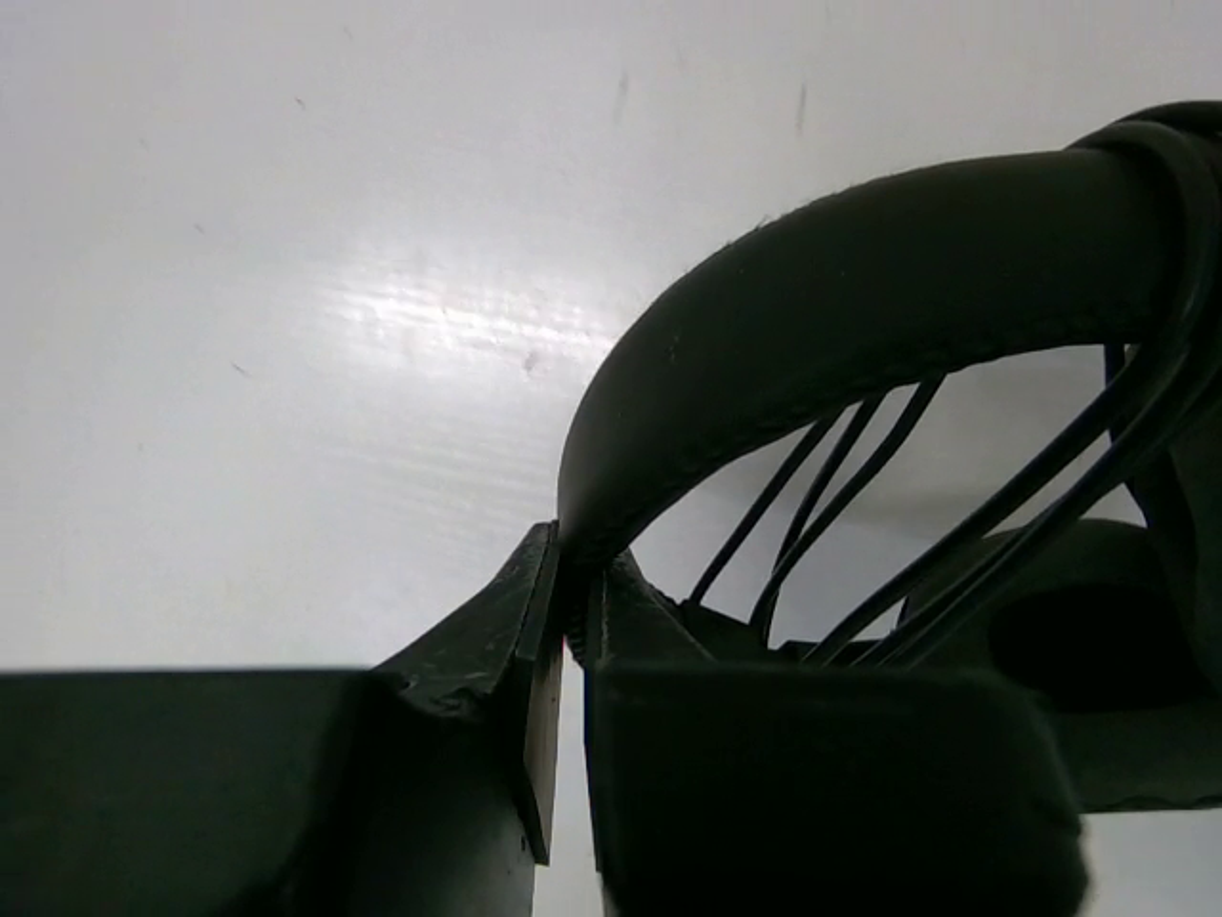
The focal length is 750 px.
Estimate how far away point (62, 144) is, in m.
0.291
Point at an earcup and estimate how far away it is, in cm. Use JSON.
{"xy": [1070, 631], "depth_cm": 18.0}
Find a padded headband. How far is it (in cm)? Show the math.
Pixel: (860, 249)
Opposite edges: (566, 442), (1162, 194)
Size in the image = sqrt((1162 - 566)^2 + (442 - 194)^2) = 646 px
True size ≈ 8.3 cm
Distance = focal length * true size / size in the image = 750 * 8.3 / 646 = 9.6 cm
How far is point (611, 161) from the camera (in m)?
0.272
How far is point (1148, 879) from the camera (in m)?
0.291
